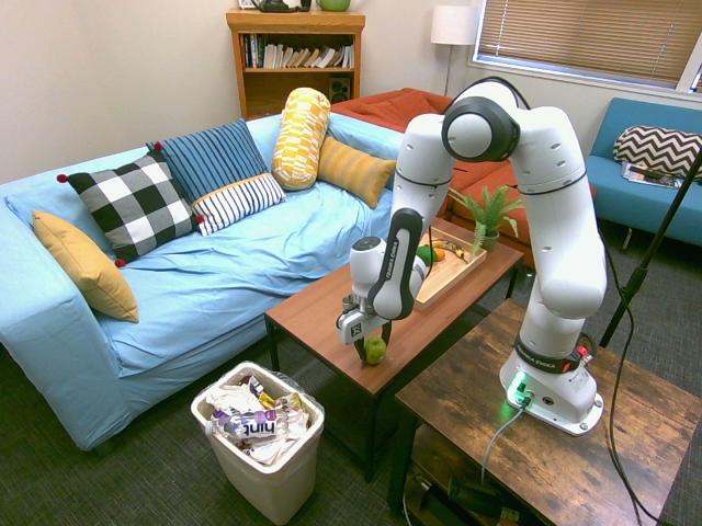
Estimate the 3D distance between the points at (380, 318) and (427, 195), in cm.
39.2
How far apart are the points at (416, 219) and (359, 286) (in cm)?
25.8
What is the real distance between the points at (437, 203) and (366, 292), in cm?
28.6
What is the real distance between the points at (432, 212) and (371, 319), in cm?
36.0
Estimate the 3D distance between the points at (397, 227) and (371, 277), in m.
0.19
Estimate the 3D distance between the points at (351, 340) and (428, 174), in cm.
46.4
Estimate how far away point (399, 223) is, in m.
0.85
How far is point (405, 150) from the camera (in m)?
0.83
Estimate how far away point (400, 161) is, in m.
0.85
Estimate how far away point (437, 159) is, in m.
0.81
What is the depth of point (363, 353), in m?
1.14
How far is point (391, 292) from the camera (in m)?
0.91
